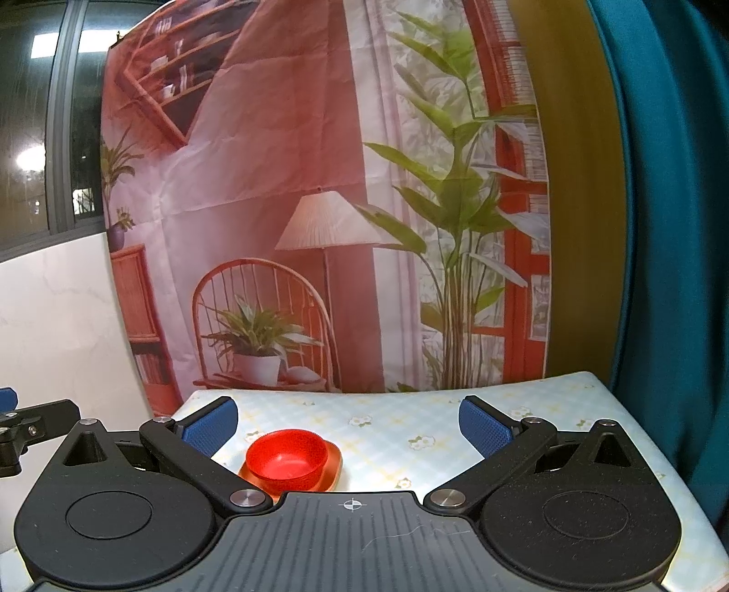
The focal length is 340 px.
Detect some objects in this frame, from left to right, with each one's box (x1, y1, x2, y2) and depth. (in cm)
printed backdrop cloth: [0, 373, 729, 592]; 53.9 cm
printed backdrop cloth: [88, 0, 551, 415]; 69.1 cm
orange plate: [238, 441, 342, 503]; 44.0 cm
red bowl: [245, 429, 328, 492]; 48.1 cm

